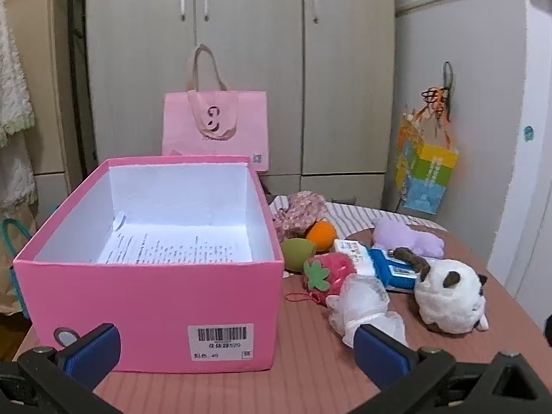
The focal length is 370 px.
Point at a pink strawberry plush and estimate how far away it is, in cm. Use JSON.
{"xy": [325, 272], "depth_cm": 37.5}
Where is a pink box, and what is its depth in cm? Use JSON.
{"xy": [162, 247], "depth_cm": 48.0}
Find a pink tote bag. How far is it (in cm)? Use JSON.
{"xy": [224, 122], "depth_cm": 104.3}
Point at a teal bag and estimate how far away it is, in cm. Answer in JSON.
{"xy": [7, 221], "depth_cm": 106.6}
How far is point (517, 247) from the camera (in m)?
0.70
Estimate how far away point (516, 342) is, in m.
0.30
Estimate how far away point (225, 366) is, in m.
0.29
